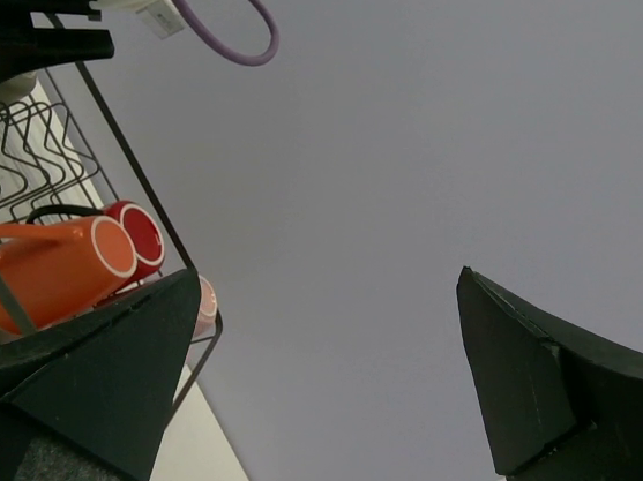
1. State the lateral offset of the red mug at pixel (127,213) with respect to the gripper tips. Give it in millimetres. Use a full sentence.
The sideways correction needed to align the end effector with the red mug at pixel (127,213) is 215 mm to the left.
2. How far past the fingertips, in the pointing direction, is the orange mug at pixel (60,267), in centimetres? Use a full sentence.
Along the gripper's pointing direction, the orange mug at pixel (60,267) lies ahead of the fingertips by 11.8 cm.
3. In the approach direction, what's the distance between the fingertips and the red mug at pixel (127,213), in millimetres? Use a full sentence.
The remaining forward travel before the fingers are even with the red mug at pixel (127,213) is 219 mm.
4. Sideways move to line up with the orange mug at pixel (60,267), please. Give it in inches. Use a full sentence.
The lateral shift required before the jaws line up with the orange mug at pixel (60,267) is 8.6 in to the left.
